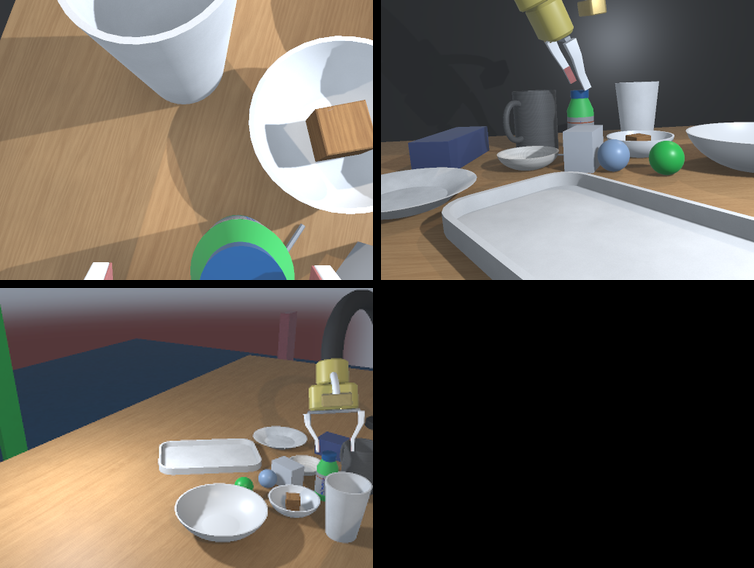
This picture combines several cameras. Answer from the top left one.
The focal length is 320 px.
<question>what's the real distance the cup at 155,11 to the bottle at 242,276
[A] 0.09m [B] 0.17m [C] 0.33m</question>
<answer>B</answer>
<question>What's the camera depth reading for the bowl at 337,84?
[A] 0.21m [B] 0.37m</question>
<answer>A</answer>
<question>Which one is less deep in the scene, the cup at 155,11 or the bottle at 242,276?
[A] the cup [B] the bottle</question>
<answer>B</answer>
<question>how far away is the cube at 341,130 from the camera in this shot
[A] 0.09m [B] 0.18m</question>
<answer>B</answer>
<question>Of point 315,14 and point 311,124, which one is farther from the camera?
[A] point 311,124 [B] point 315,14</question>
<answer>B</answer>
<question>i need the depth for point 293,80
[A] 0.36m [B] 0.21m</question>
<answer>B</answer>
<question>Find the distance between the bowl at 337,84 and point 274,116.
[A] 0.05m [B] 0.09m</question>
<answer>A</answer>
